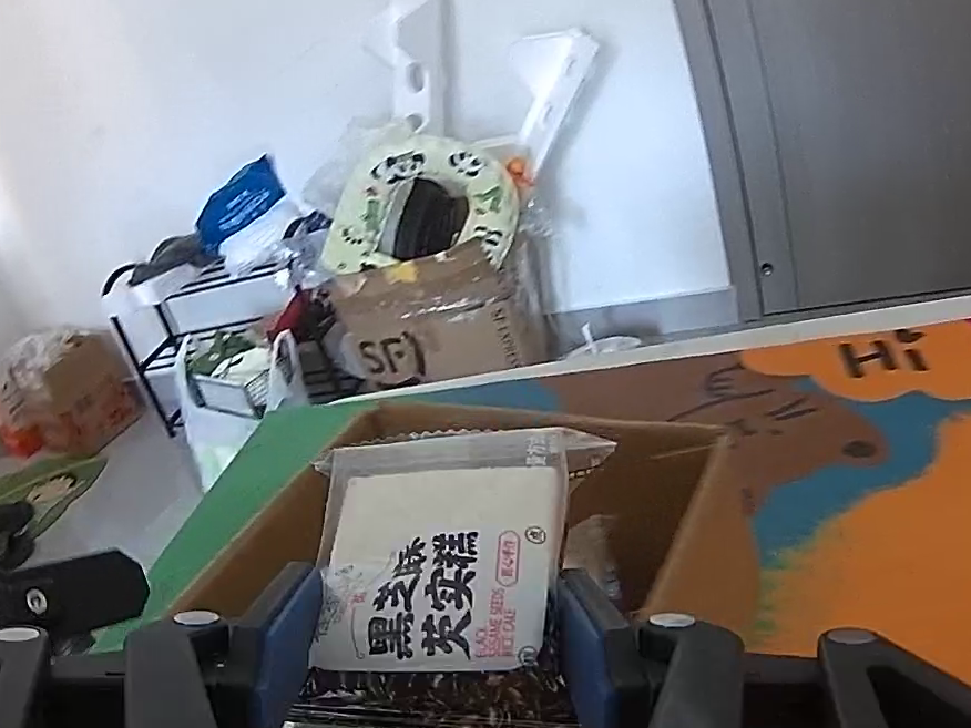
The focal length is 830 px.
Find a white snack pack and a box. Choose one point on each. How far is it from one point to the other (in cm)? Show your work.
White snack pack: at (437, 576), depth: about 13.1 cm
Box: at (442, 317), depth: about 178.3 cm
Difference in the image plane: about 18.0 cm
Depth difference = 178.3 - 13.1 = 165.2 cm
Total distance = sqrt(difference in the image plane^2 + depth difference^2) = sqrt(18.0^2 + 165.2^2) = 166.2 cm
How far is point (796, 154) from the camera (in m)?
1.705
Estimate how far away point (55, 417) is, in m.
2.371
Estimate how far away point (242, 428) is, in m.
1.862
